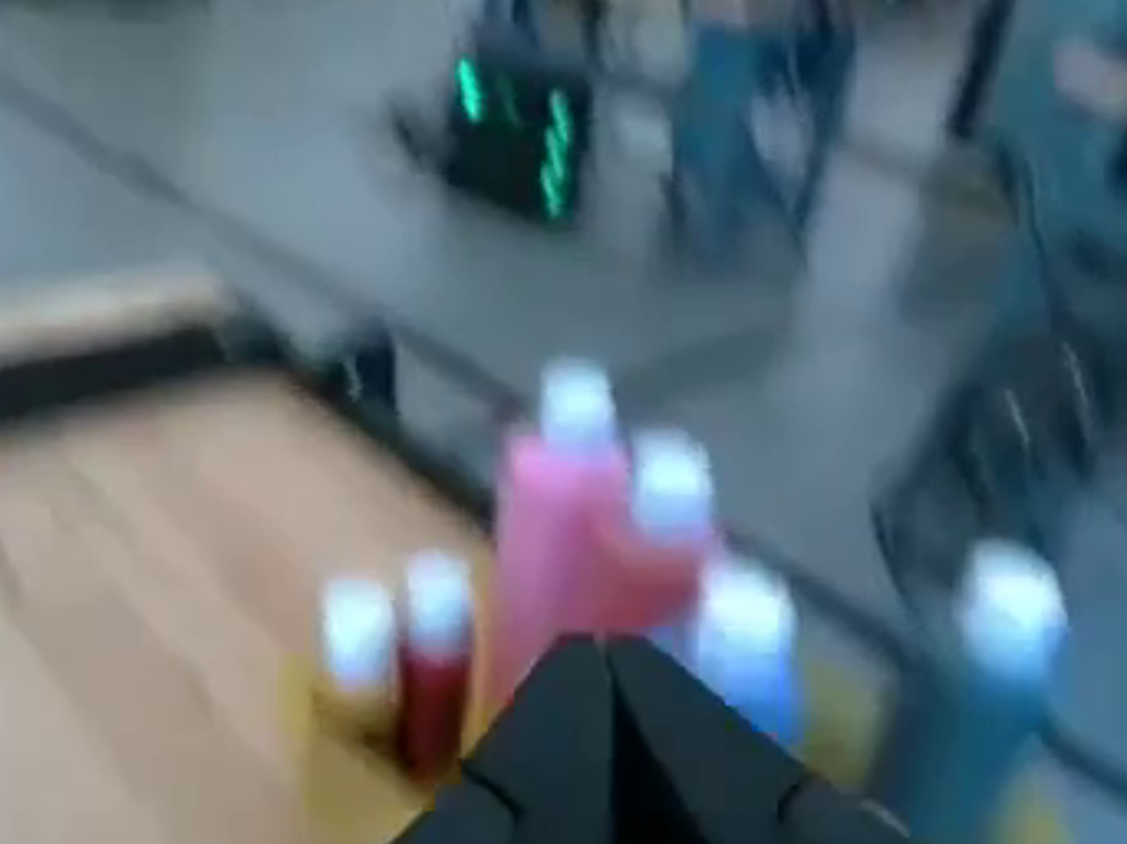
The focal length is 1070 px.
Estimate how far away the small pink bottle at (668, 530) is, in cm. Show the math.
Actual size ≈ 4.0 cm
Edges: (604, 530), (716, 530)
Apparent size = 716 − 604 = 112 px
Depth = focal length × actual size ÷ apparent size = 1070 × 4.0 ÷ 112 = 38.2 cm
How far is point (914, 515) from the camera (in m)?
2.074
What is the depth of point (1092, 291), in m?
3.001
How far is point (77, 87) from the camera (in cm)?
444.8
